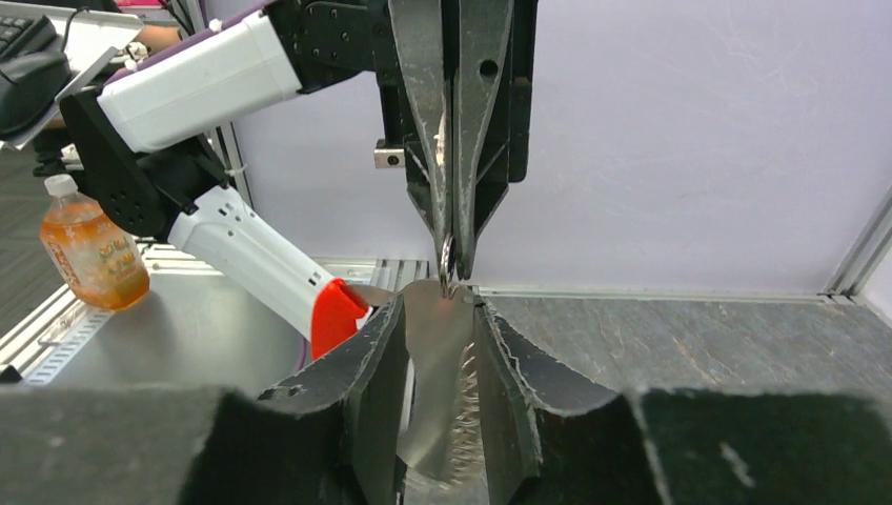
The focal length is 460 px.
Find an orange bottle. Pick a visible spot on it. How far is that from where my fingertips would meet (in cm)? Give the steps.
Where the fingertips would meet: pixel (438, 305), depth: about 15.0 cm
Orange bottle: pixel (89, 253), depth: about 61.5 cm
Forward = object depth - fingertip depth = 61.5 - 15.0 = 46.5 cm
Right of the fingertips: about -48.2 cm
Down from the fingertips: about -1.8 cm
Straight-line distance = sqrt(forward^2 + right^2 + down^2) = sqrt(46.5^2 + (-48.2)^2 + (-1.8)^2) = 67.0 cm
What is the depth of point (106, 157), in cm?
35.9
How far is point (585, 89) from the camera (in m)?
0.62
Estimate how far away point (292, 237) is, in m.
0.78
